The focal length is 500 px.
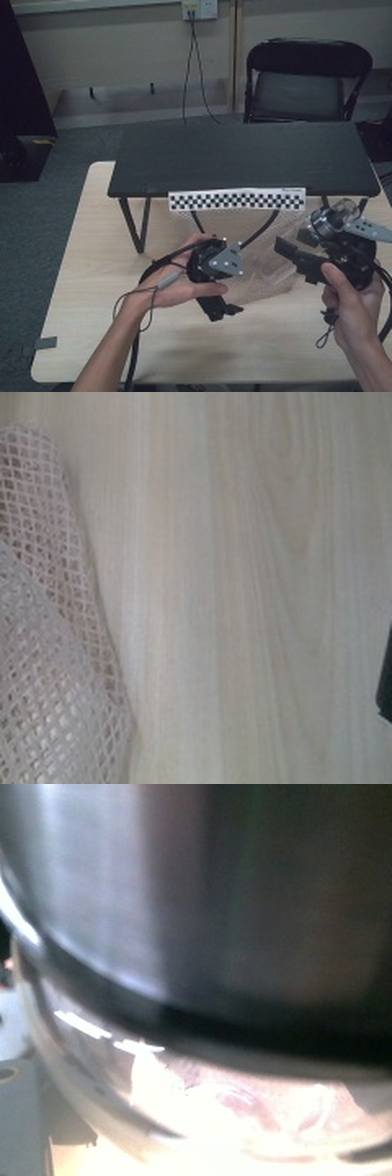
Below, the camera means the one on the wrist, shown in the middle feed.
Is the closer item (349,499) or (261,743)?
(261,743)

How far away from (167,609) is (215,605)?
0.021m

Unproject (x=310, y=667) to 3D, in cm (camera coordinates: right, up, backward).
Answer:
(4.4, -3.2, -21.6)

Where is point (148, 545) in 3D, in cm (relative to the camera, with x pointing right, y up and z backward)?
(-2.2, 2.0, -23.1)

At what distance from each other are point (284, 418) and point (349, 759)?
0.516ft

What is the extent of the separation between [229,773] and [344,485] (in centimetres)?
13.8

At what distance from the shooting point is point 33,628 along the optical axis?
0.672 ft

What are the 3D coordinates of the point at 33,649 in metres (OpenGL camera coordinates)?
(-0.069, -0.026, -0.205)

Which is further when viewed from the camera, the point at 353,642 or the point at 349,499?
the point at 349,499

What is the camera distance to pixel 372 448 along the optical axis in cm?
25.4

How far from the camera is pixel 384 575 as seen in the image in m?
0.232

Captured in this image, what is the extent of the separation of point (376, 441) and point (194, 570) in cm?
10.7

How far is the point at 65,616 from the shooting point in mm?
212

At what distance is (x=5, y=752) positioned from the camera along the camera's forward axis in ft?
0.628

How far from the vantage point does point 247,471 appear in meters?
0.246

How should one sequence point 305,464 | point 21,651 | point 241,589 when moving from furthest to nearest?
point 305,464 > point 241,589 > point 21,651

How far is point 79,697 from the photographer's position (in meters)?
0.200

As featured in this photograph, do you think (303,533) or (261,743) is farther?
(303,533)

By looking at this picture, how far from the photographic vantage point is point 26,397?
0.838ft

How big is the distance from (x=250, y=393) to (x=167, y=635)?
0.436 feet

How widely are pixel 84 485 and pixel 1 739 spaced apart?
0.124 m

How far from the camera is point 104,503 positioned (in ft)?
0.775

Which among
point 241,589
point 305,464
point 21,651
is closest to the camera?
point 21,651
